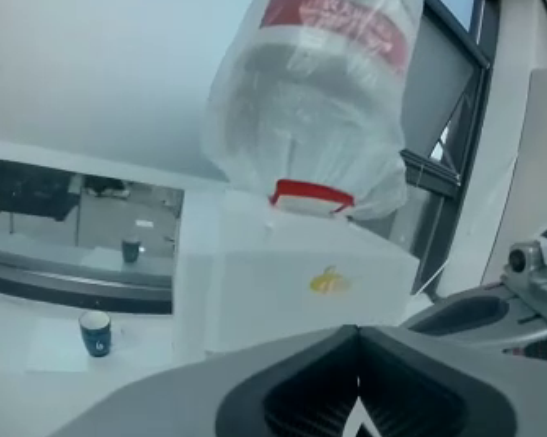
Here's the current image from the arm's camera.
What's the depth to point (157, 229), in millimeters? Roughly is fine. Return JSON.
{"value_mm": 1018}
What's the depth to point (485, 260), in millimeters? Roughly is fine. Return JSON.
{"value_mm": 954}
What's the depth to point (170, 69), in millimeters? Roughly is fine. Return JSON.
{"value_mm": 687}
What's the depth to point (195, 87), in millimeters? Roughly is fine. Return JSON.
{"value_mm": 725}
